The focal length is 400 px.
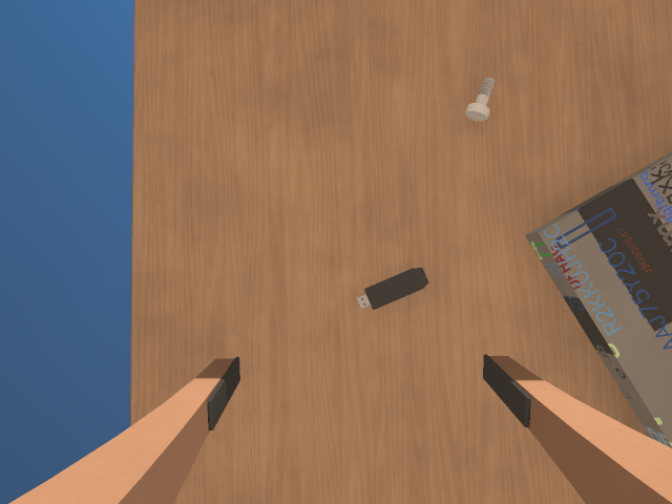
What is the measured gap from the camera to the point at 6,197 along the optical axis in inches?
39.62

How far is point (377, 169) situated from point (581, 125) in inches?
5.62

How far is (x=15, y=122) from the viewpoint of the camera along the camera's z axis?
1018mm

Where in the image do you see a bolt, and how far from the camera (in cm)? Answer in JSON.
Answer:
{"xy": [481, 100], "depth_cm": 26.9}

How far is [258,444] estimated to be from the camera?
27.3 centimetres

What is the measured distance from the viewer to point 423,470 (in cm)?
26.7

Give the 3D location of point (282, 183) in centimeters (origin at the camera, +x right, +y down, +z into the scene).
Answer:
(-3.7, -4.9, 28.4)

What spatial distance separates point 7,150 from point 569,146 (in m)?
1.247

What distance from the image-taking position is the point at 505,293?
0.272 m

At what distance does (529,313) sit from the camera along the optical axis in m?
0.270

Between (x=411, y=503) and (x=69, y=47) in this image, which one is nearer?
(x=411, y=503)

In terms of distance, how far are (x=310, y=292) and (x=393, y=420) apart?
0.102 meters

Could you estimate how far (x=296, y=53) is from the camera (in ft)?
0.950

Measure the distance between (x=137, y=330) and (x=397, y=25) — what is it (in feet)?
0.930

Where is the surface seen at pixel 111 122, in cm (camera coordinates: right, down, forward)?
(-56.1, -32.4, 100.6)

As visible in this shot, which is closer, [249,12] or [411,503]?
[411,503]

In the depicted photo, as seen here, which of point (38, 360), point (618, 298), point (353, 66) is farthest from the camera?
point (38, 360)

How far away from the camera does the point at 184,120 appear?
290mm

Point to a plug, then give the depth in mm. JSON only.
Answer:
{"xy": [394, 288], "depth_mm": 268}
